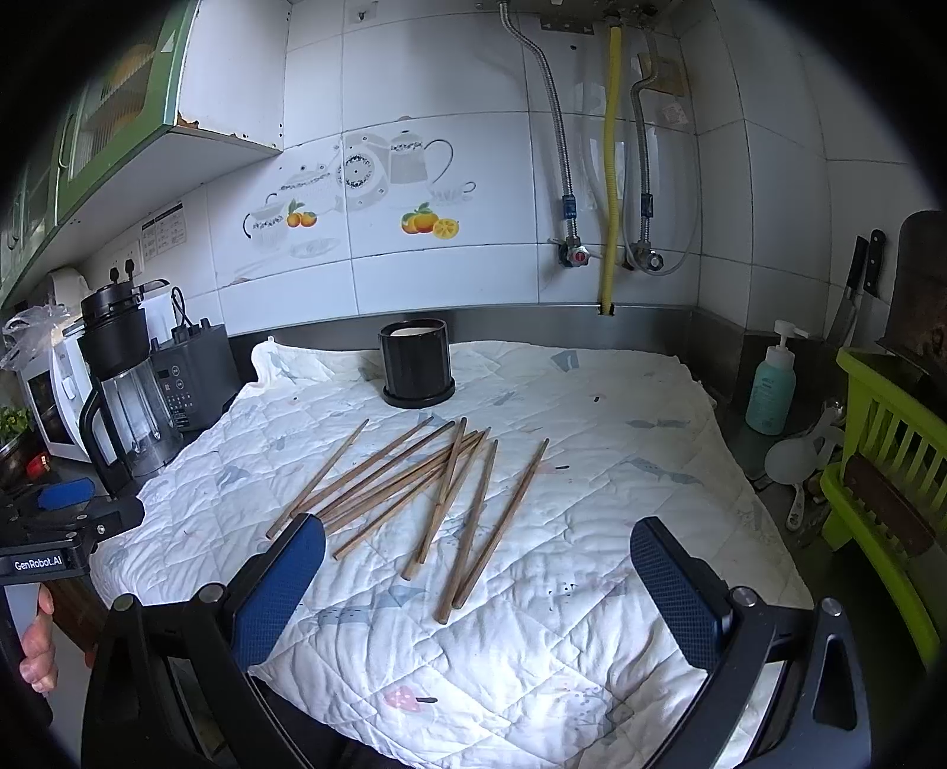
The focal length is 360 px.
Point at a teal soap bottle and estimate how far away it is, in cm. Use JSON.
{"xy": [774, 383], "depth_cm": 38.0}
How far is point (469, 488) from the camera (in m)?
0.360
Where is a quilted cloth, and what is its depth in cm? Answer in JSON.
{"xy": [560, 666], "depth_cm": 19.4}
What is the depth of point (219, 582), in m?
0.240
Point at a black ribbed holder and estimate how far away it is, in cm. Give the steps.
Pixel: (415, 356)
Opposite edges: (384, 366), (449, 361)
Apparent span = √((449 − 384)² + (366 − 361)²) = 65 px
Actual span ≈ 9.8 cm
Distance = focal length × actual span ÷ apparent span = 360 × 9.8 ÷ 65 = 54.3 cm
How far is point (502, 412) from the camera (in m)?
0.505
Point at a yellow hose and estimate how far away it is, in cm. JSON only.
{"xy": [606, 278], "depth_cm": 58.7}
